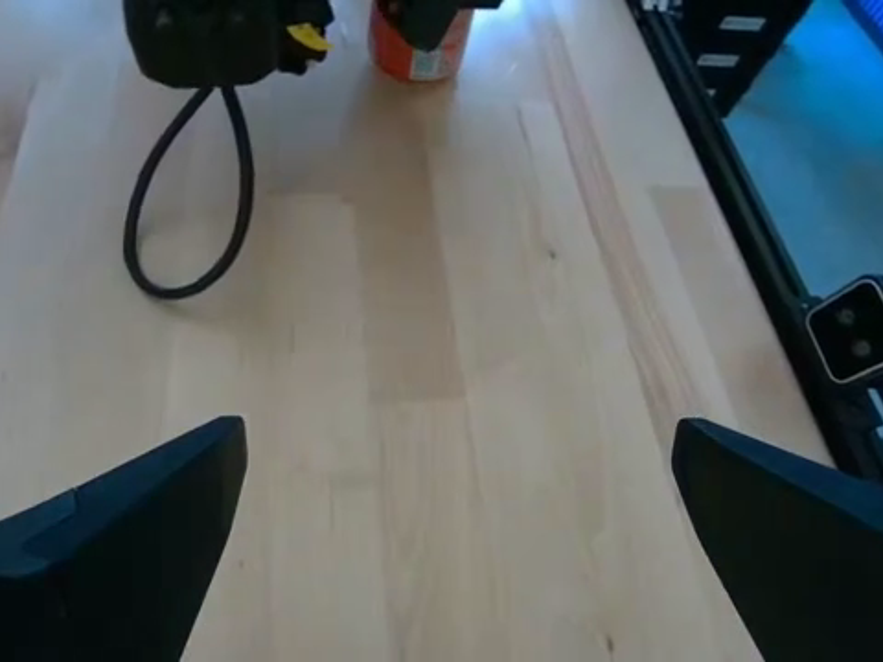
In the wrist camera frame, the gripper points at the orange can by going up.
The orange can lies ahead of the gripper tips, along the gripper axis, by 32.6 cm.
